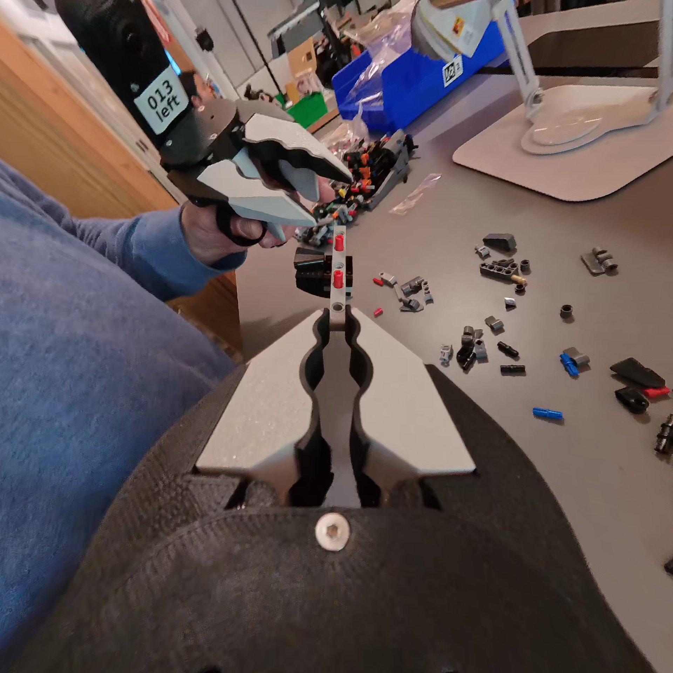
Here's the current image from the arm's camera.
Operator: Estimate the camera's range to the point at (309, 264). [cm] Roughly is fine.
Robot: 16 centimetres.
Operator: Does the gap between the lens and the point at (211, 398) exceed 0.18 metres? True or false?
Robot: False.
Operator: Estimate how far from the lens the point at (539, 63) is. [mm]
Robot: 452 millimetres.
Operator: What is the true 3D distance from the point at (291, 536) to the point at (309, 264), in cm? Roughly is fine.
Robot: 13 centimetres.
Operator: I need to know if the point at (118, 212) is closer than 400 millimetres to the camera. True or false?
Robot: False.
